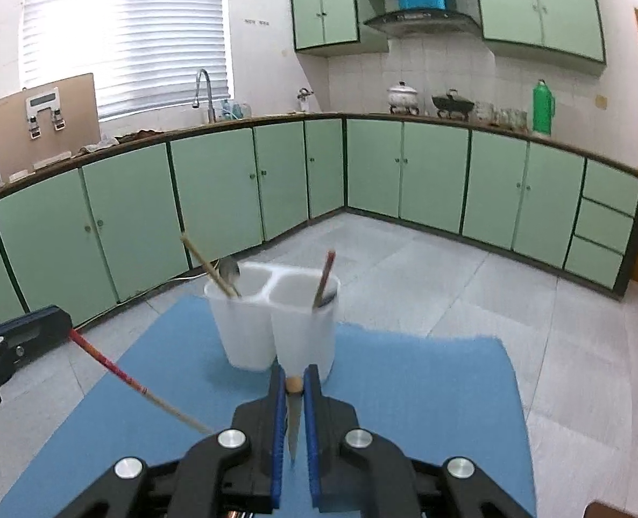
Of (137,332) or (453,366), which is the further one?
(137,332)

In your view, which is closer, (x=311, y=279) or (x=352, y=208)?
(x=311, y=279)

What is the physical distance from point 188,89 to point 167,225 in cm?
104.9

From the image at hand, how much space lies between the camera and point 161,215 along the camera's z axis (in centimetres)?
143.3

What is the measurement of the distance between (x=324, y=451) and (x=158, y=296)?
165.2 centimetres

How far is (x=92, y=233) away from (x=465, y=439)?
1.473 metres

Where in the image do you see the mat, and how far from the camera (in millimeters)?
(427,385), 379 millimeters

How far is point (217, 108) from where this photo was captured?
6.610 ft

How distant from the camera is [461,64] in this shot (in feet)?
6.533

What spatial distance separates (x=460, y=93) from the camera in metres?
2.093

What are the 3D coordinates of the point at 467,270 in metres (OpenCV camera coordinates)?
(0.817, 0.047, 1.690)

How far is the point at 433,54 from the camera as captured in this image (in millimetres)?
2090

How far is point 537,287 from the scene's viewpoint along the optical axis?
1525 mm

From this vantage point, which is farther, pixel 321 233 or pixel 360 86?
pixel 360 86

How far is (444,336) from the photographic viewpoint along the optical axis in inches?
47.76

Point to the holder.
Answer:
(276,315)

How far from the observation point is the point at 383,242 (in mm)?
2037

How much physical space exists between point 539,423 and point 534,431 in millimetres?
41

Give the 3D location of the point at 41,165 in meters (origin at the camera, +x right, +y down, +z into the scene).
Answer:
(-1.210, -0.465, 1.036)

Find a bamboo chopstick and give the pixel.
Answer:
(293,386)
